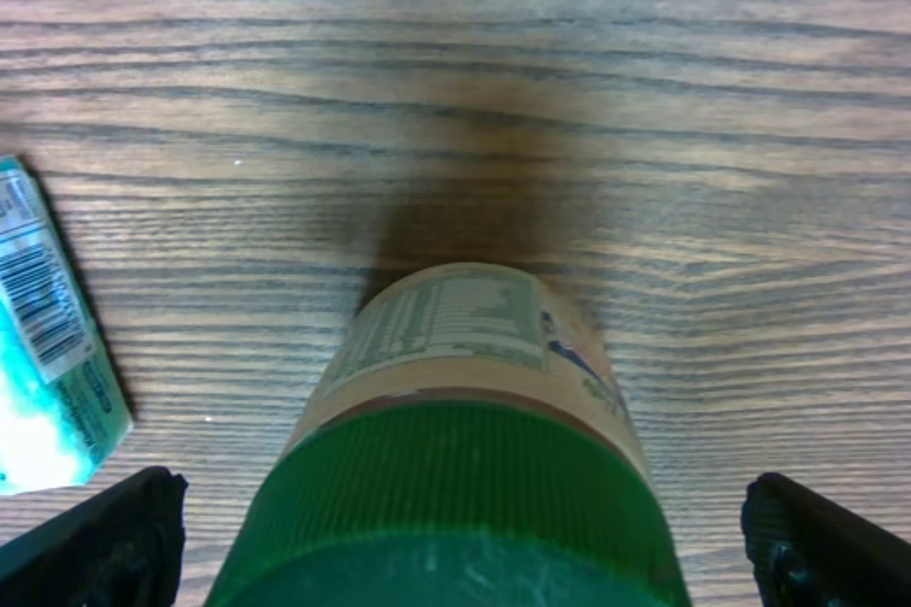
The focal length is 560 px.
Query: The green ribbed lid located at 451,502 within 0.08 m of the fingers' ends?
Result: Yes.
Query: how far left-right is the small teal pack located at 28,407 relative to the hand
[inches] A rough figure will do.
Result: Left: 4 in.
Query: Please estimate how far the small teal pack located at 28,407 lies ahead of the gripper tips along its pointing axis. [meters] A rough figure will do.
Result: 0.03 m.
